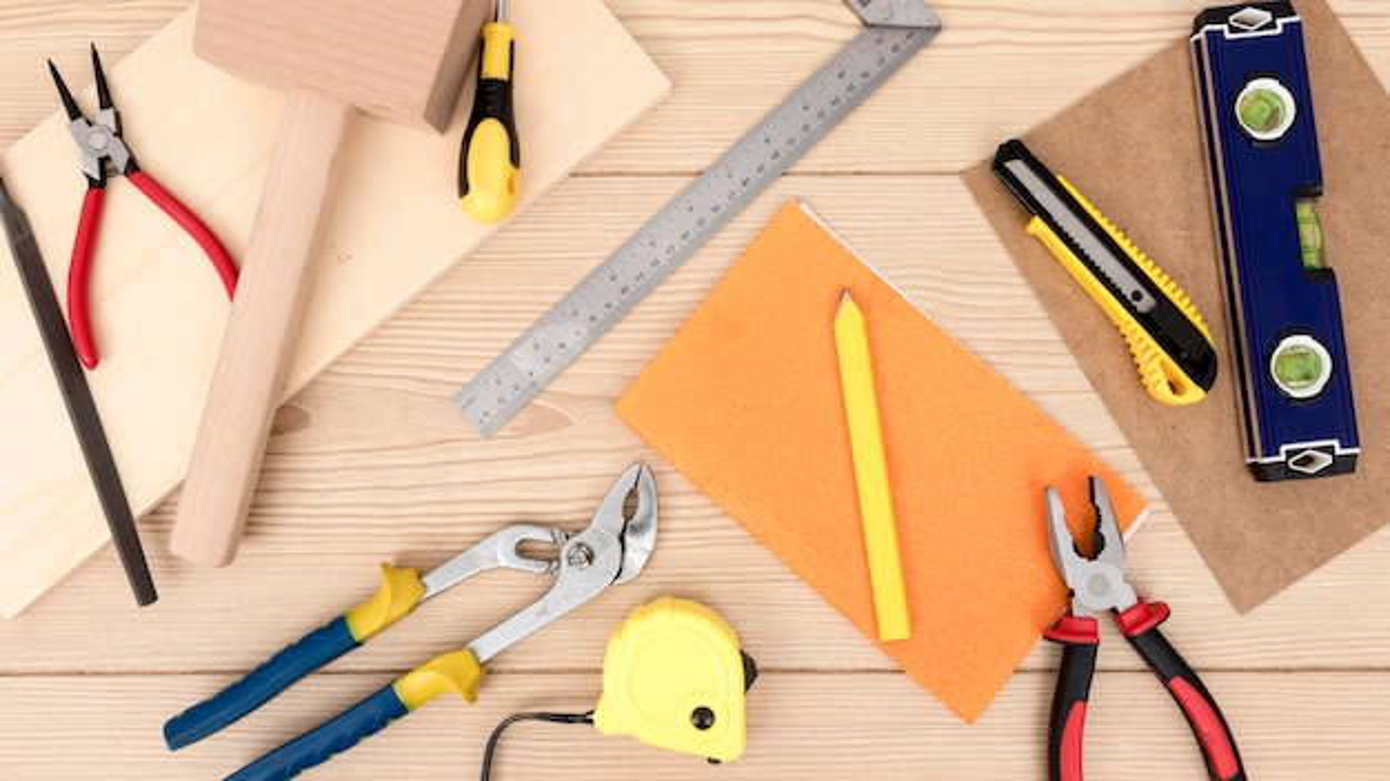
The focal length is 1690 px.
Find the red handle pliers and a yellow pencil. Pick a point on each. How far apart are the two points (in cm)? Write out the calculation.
Red handle pliers: at (89, 222), depth ~ 82.7 cm
Yellow pencil: at (871, 469), depth ~ 84.7 cm
Difference across the image ~ 40.4 cm
Depth difference = 84.7 - 82.7 = 2.0 cm
Total distance = sqrt(difference across the image**2 + depth difference**2) = sqrt(40.4**2 + 2.0**2) = 40.4 cm
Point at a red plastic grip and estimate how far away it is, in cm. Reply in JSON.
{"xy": [83, 278], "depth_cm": 82.8}
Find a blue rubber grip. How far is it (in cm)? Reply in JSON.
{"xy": [260, 684], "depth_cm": 82.4}
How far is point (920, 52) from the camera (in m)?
0.86
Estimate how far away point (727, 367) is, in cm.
85.9
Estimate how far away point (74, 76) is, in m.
0.86
